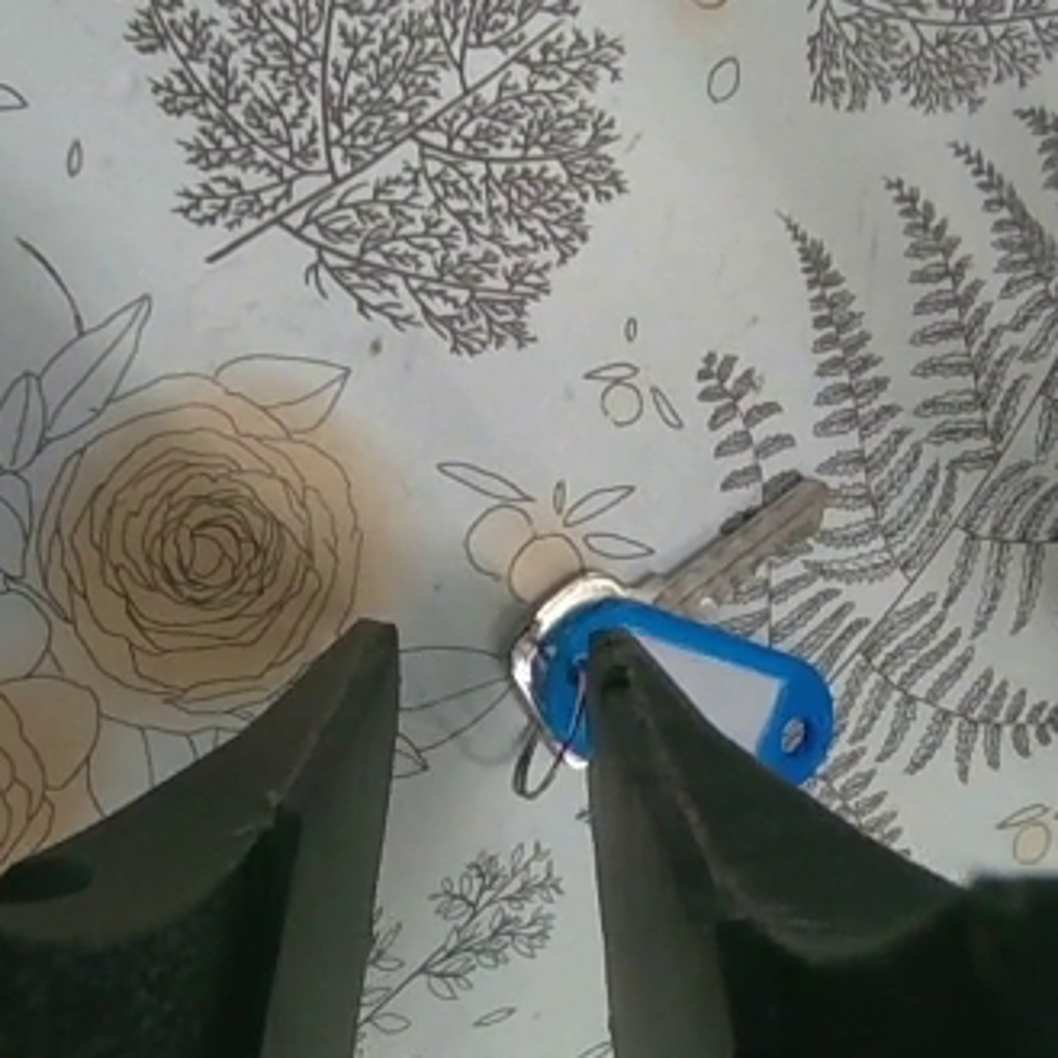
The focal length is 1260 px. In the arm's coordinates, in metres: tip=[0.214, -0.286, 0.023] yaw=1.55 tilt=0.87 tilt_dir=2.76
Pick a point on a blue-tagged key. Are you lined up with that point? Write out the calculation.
Blue-tagged key: at (760, 693)
Spot straight below the gripper: (438, 636)
Offset right in the picture: about 0.046 m
Offset up in the picture: about -0.011 m
Picture right, in the arm's axes = (cos(yaw), sin(yaw)) = (cos(1.55), sin(1.55)) = (0.021, 1.000)
Picture up, in the arm's axes = (-sin(yaw), cos(yaw)) = (-1.000, 0.021)
Move = offset right * picture right + offset up * picture up = 0.046 * (0.021, 1.000) + (-0.011) * (-1.000, 0.021) = (0.012, 0.046) m
Target = tip + move = (0.214, -0.286) + (0.012, 0.046) = (0.226, -0.240) m
Length of the move = sqrt(0.012^2 + 0.046^2) = 0.048 m
Lined up (within 0.02 m)? 0.048 >= 0.02, so no
